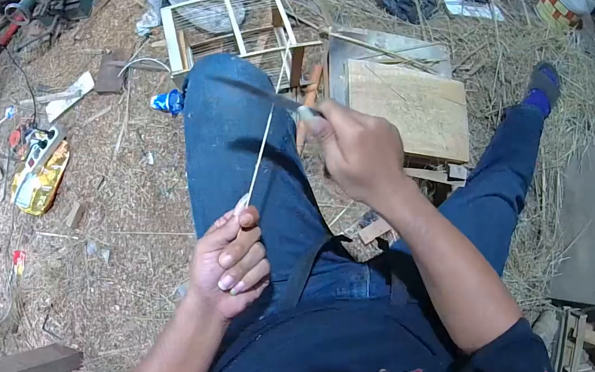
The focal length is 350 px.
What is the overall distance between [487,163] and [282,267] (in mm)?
585

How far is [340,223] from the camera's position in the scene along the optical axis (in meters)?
0.878

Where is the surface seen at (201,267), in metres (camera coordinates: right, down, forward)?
(-0.095, 0.082, 0.334)

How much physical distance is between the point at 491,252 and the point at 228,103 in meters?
0.535

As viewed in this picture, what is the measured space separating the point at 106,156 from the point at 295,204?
2.585 ft

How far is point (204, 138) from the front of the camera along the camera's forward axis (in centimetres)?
42.7

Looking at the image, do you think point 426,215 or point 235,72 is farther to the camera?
point 235,72

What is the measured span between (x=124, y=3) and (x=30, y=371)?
1.232 meters

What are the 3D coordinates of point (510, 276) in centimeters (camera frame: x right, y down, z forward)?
(62.1, 22.4, 83.6)

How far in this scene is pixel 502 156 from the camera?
735mm

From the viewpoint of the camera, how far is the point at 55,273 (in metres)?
0.873

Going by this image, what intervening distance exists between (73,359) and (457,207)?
41.82 inches

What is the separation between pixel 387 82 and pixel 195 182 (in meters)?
0.483

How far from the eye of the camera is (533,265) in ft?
2.682

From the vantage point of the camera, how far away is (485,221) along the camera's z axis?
60.5 cm

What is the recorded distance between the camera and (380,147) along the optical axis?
13.91 inches

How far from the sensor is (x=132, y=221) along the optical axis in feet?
3.004

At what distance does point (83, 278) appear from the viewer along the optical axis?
873 millimetres

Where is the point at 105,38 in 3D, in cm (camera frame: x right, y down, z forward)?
(-63.7, -55.0, 101.6)
